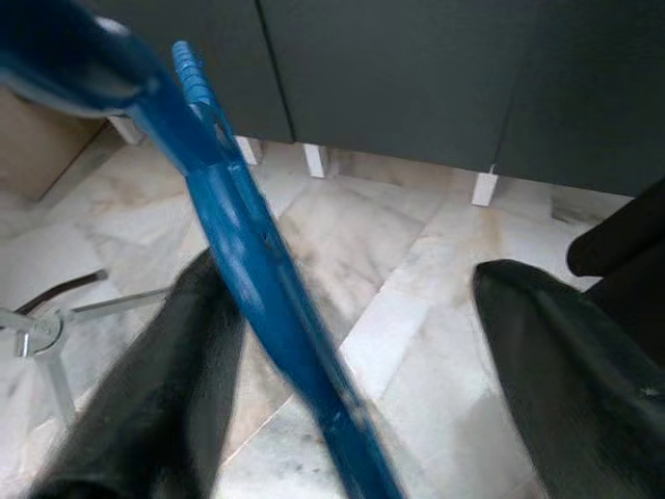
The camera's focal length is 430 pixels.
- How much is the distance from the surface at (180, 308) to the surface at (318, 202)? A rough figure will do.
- 95 cm
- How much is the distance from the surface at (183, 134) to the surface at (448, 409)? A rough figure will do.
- 77 cm
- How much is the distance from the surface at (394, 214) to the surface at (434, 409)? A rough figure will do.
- 43 cm
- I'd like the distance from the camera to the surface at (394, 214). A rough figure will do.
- 96 cm
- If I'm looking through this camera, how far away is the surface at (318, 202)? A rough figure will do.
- 101 cm
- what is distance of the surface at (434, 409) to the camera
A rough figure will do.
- 74 cm
